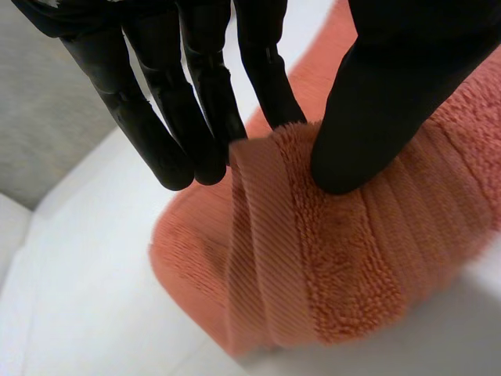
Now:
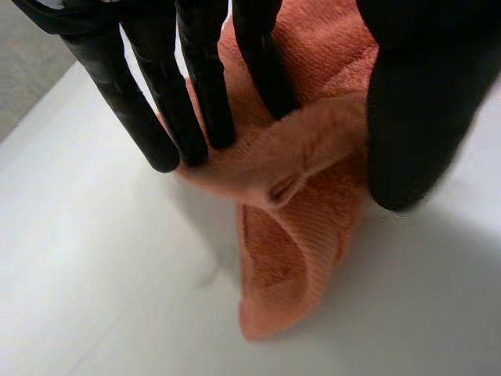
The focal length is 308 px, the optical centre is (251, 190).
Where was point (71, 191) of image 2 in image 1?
[138, 222]
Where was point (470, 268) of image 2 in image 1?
out of view
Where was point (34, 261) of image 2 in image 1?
[98, 287]
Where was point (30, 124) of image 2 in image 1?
[105, 150]
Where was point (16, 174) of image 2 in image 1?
[89, 197]
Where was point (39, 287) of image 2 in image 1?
[101, 316]
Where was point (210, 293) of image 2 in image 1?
[278, 361]
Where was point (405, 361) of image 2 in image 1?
out of view
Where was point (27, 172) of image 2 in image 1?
[99, 197]
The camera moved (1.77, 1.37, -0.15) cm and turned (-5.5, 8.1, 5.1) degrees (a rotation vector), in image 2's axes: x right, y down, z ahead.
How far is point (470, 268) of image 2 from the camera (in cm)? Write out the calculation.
Match in image 1: out of view, so can't triangulate
Depth by eye ≈ 10.1 cm
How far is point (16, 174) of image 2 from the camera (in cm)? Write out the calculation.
Match in image 1: (89, 197)
Lens distortion: small
Corrected for the turn = (89, 197) rotated by (5.5, -8.1, -5.1) degrees = (29, 184)
Disparity in x = 29 - 16 = 13 px
Pixels from centre = 29 - 251 = -222 px
Depth = (focal length · move right - pixels from centre · move ahead) / disparity = (308 · 1.77 - (-222) · (-0.15)) / 13 = (545.16 - 33.3) / 13 = 511.86 / 13 = 39.4 cm
